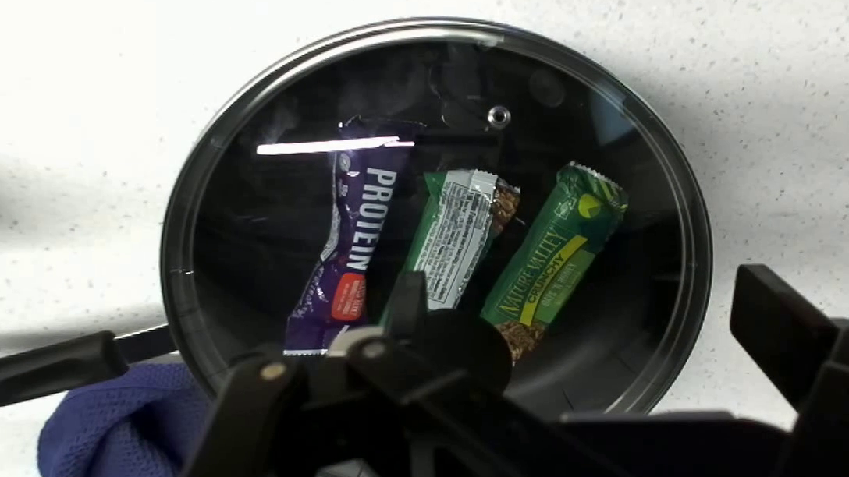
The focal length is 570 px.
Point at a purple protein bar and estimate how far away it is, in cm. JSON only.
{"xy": [328, 312], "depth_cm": 32.8}
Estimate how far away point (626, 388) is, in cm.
34.2
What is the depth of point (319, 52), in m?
0.253
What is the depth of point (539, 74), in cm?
29.7
